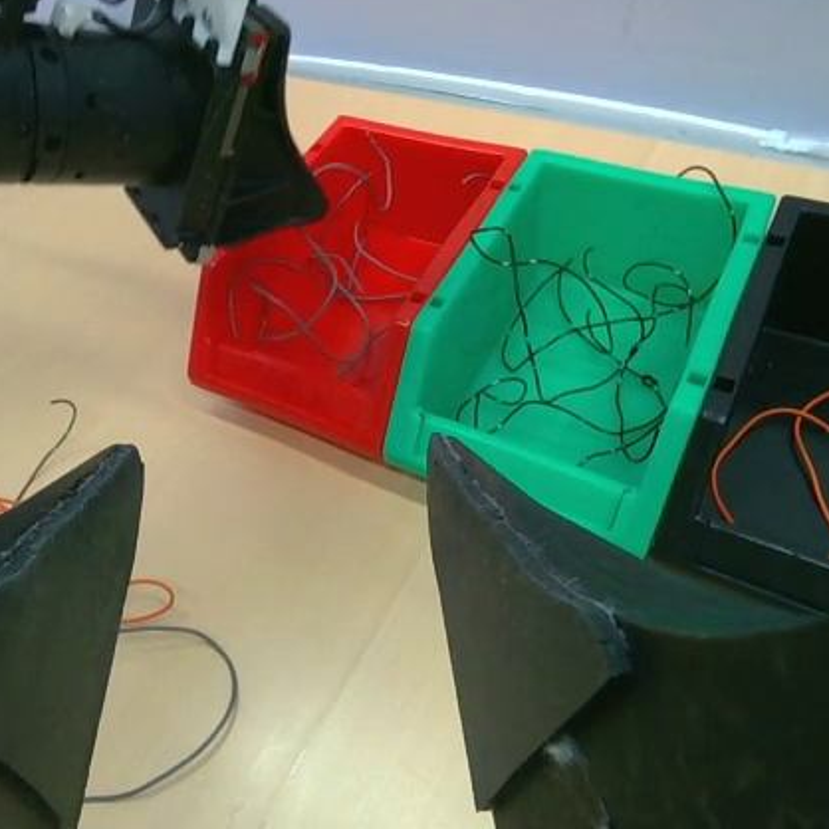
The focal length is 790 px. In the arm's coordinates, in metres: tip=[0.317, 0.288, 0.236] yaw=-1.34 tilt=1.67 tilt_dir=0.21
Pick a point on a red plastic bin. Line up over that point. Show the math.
Red plastic bin: at (308, 312)
Where the gripper would land: (409, 803)
Offset right in the picture ~ -0.033 m
Offset up in the picture ~ 0.267 m
Picture right, in the arm's axes = (cos(yaw), sin(yaw)) = (cos(-1.34), sin(-1.34)) = (0.229, -0.973)
Picture up, in the arm's axes = (-sin(yaw), cos(yaw)) = (0.973, 0.229)
Move = offset right * picture right + offset up * picture up = -0.033 * (0.229, -0.973) + 0.267 * (0.973, 0.229) = (0.252, 0.093) m
Goal = tip + move = (0.317, 0.288) + (0.252, 0.093) = (0.569, 0.381) m
Distance to move = sqrt(0.252**2 + 0.093**2) = 0.269 m
Lined up already (within 0.02 m)? 0.269 >= 0.02, so no
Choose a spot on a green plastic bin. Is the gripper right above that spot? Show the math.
Green plastic bin: at (597, 233)
Where the gripper would land: (409, 803)
Offset right in the picture ~ 0.133 m
Offset up in the picture ~ 0.255 m
Picture right, in the arm's axes = (cos(yaw), sin(yaw)) = (cos(-1.34), sin(-1.34)) = (0.229, -0.973)
Picture up, in the arm's axes = (-sin(yaw), cos(yaw)) = (0.973, 0.229)
Move = offset right * picture right + offset up * picture up = 0.133 * (0.229, -0.973) + 0.255 * (0.973, 0.229) = (0.279, -0.071) m
Goal = tip + move = (0.317, 0.288) + (0.279, -0.071) = (0.596, 0.217) m
Distance to move = sqrt(0.279**2 + (-0.071)**2) = 0.288 m
Lined up (within 0.02 m)? 0.288 >= 0.02, so no
